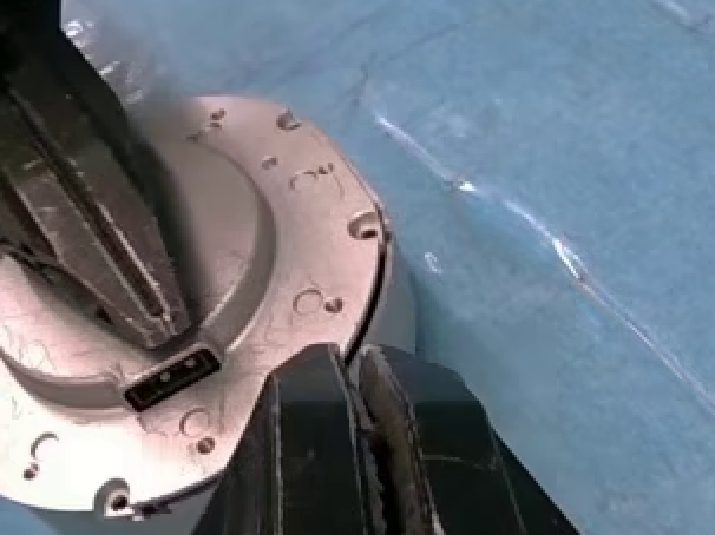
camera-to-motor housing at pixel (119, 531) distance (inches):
5.8
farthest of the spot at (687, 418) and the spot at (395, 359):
spot at (687, 418)
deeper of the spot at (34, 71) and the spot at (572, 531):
spot at (34, 71)
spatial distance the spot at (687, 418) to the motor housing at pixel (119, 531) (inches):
3.9
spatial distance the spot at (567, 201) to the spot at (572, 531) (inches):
5.4
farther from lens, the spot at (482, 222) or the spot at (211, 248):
spot at (482, 222)
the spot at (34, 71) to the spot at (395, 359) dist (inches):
3.9
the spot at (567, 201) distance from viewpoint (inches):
7.9
